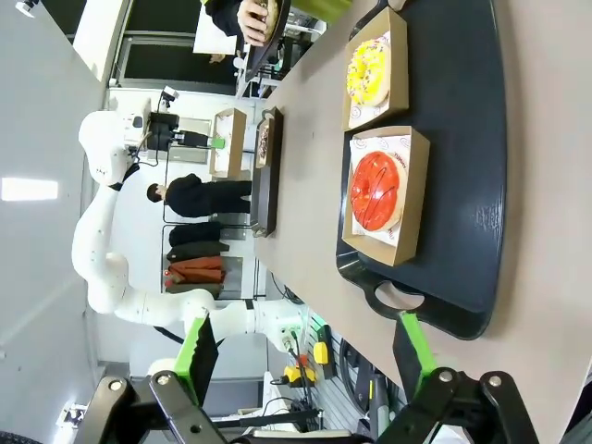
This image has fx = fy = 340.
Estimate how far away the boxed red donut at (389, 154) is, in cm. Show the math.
Real size: about 15.2 cm
Edge pixels: (379, 261), (391, 126)
Size in pixels = sqrt((391 - 379)^2 + (261 - 126)^2) = 136 px
Distance = focal length * real size / size in pixels = 340 * 15.2 / 136 = 38.0 cm
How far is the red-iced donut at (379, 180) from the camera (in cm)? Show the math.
Real size: about 9.1 cm
Edge pixels: (378, 152), (378, 230)
Size in pixels = 230 - 152 = 78 px
Distance = focal length * real size / size in pixels = 340 * 9.1 / 78 = 39.7 cm
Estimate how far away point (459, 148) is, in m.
0.29
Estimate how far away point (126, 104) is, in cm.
405.4
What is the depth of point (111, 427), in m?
0.07
